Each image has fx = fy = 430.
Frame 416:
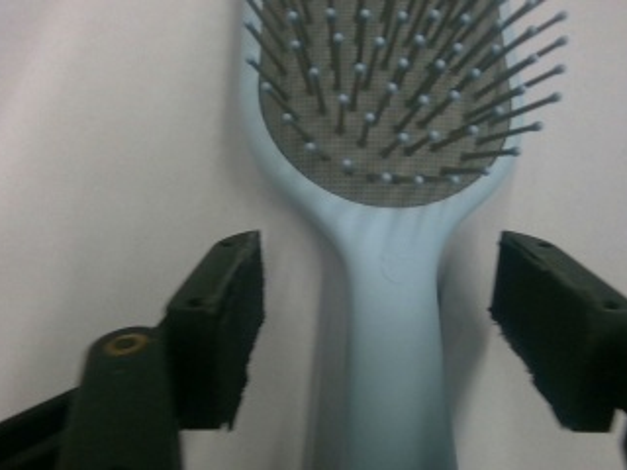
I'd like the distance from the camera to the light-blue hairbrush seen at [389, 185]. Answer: 89 mm
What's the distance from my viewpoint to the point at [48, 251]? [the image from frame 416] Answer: 108 mm
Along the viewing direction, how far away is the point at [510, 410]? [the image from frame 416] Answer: 103 mm
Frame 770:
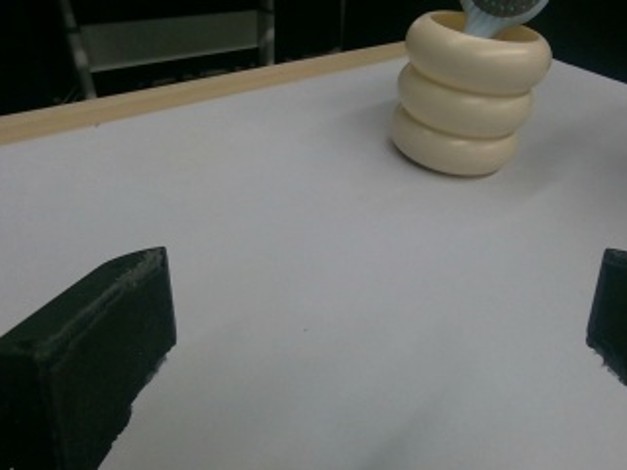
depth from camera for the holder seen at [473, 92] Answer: 277 mm
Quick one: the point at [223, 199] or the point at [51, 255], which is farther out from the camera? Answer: the point at [223, 199]
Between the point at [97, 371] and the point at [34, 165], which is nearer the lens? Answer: the point at [97, 371]
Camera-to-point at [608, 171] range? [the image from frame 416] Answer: 117 mm
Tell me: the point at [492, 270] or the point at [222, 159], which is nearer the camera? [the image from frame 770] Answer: the point at [492, 270]
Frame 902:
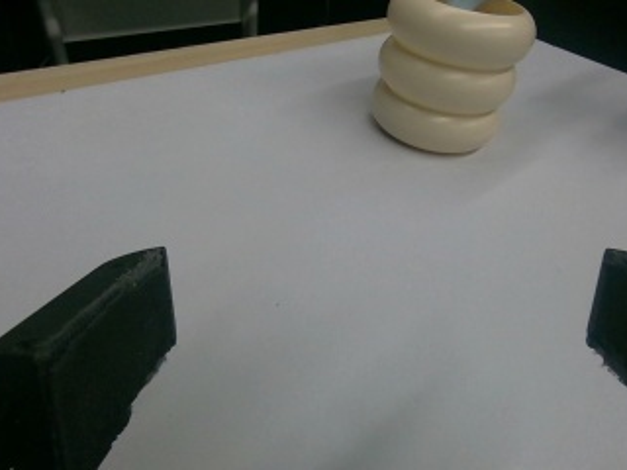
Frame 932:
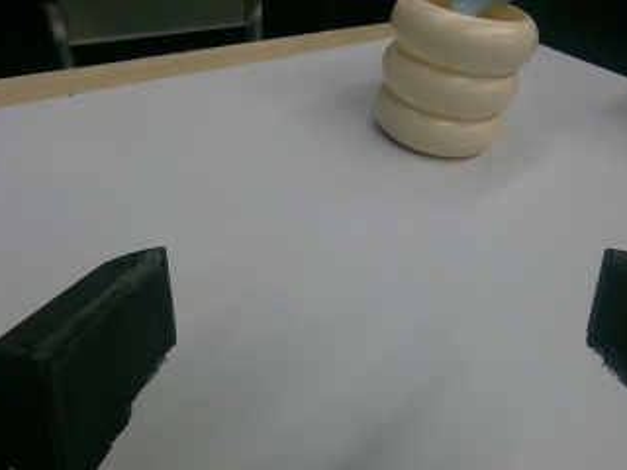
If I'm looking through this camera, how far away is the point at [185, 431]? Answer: 154 mm
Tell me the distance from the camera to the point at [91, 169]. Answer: 260 mm
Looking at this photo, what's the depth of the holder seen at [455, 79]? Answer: 275 mm
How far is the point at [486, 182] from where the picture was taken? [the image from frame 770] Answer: 316 mm
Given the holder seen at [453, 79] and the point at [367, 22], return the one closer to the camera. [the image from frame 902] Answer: the holder seen at [453, 79]
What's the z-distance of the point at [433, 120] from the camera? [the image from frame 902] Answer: 294 mm
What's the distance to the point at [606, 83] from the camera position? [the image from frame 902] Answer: 491 mm
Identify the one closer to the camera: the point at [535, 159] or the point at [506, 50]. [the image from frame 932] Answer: the point at [506, 50]
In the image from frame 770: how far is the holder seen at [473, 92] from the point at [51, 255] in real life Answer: 268 mm
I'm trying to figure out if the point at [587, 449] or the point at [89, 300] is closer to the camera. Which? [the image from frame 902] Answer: the point at [89, 300]
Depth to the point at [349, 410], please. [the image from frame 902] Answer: 163 mm
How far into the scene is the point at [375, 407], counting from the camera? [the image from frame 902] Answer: 164 mm
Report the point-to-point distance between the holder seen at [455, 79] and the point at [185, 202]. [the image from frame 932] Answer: 190 mm
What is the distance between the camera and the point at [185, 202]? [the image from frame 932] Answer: 247 mm
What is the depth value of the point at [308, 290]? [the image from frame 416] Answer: 108 mm
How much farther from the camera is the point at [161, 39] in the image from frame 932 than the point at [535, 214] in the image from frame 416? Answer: 1704 mm
